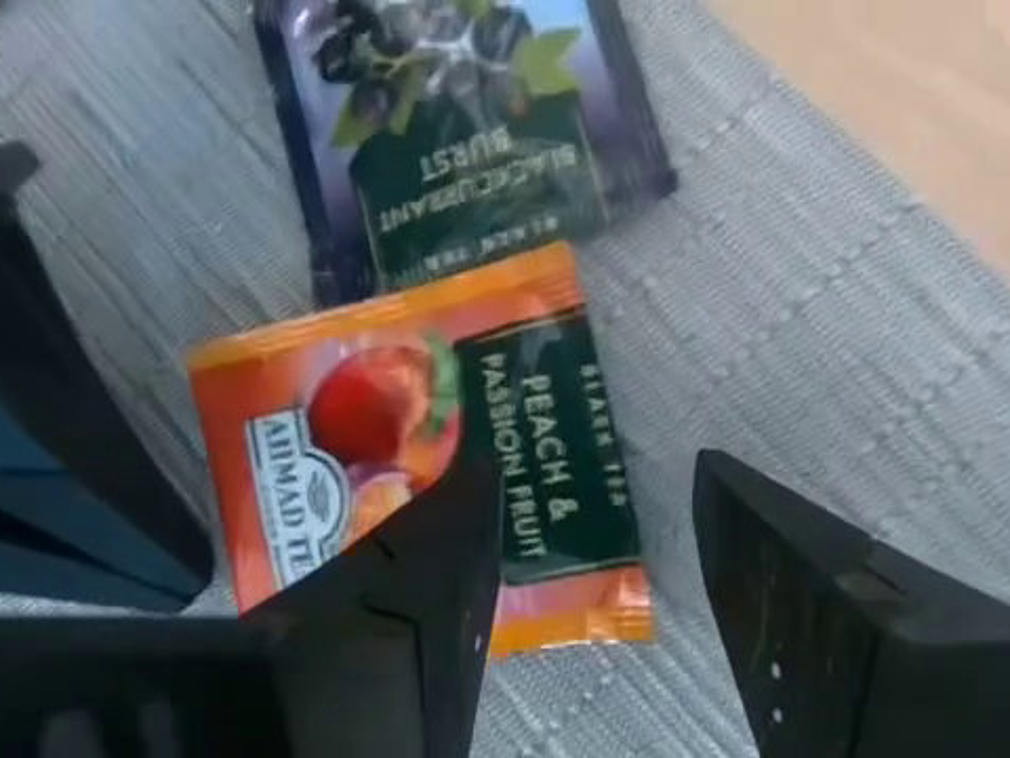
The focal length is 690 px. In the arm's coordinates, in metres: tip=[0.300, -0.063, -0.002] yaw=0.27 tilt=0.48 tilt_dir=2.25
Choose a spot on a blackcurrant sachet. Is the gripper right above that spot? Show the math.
Blackcurrant sachet: at (457, 127)
Going straight down, the gripper lands at: (608, 493)
Error right in the image ≈ -0.026 m
Error up in the image ≈ 0.063 m
Image right, in the arm's axes = (cos(yaw), sin(yaw)) = (cos(0.27), sin(0.27)) = (0.964, 0.267)
Image up, in the arm's axes = (-sin(yaw), cos(yaw)) = (-0.267, 0.964)
Move = error right × image right + error up × image up = -0.026 × (0.964, 0.267) + 0.063 × (-0.267, 0.964) = (-0.042, 0.054) m
Goal = tip + move = (0.300, -0.063) + (-0.042, 0.054) = (0.258, -0.009) m
Length of the move = √((-0.042)² + 0.054²) = 0.068 m
Lined up (within 0.02 m)? 0.068 ≥ 0.02, so no
